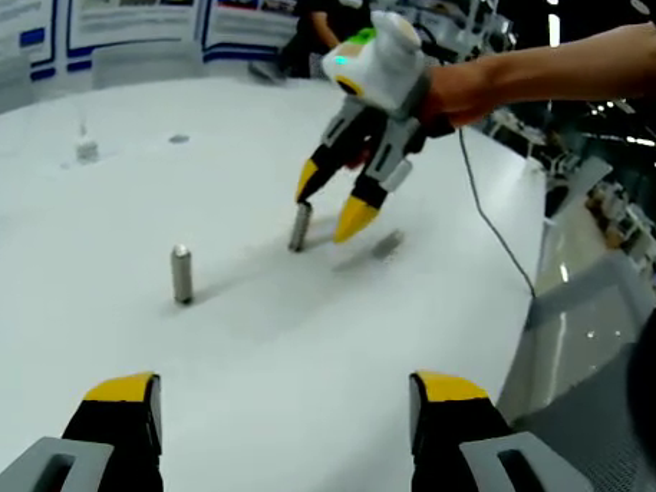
- depth from camera for the bare pin at 302,225
A. 0.303 m
B. 0.177 m
- A. 0.303 m
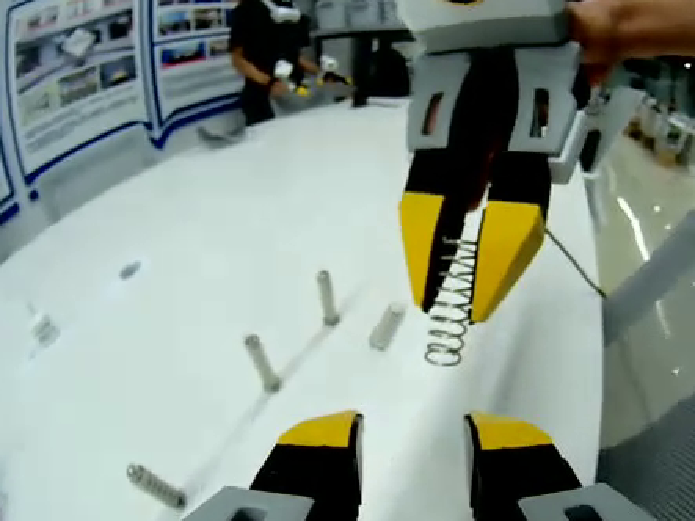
- depth from camera for the point at 203,322
A. 0.334 m
B. 0.643 m
- A. 0.334 m
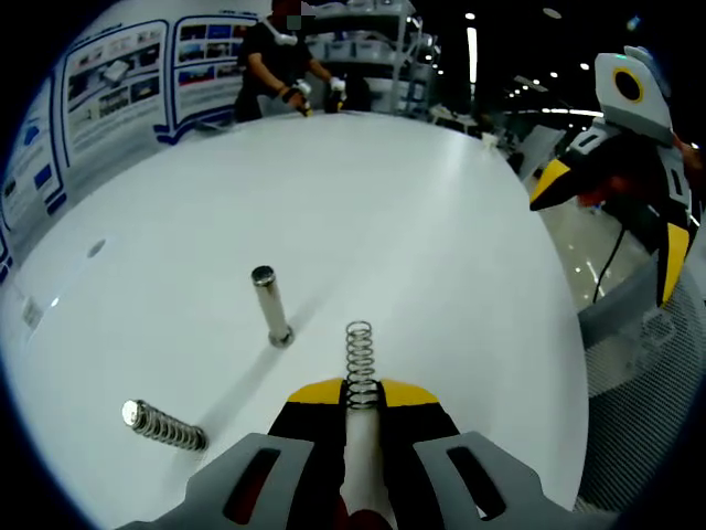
- depth from camera for the point at 172,181
A. 0.200 m
B. 0.883 m
C. 0.539 m
D. 0.329 m
- D. 0.329 m
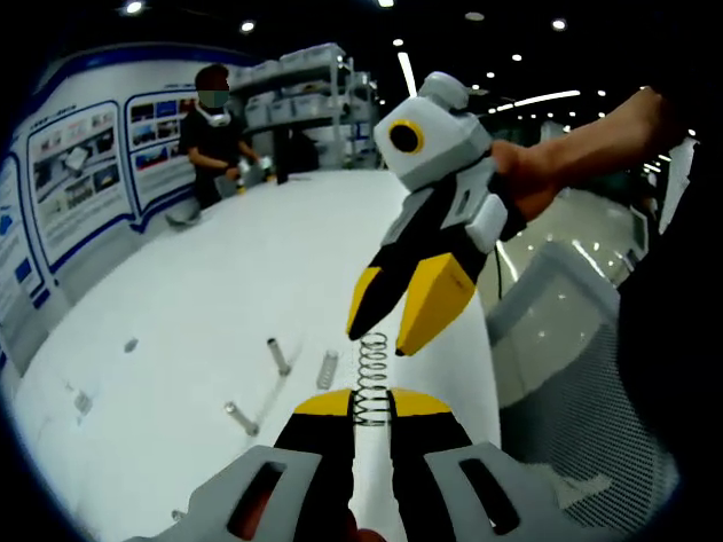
- depth from camera for the point at 346,127
A. 3.185 m
B. 1.487 m
C. 0.695 m
D. 6.820 m
- A. 3.185 m
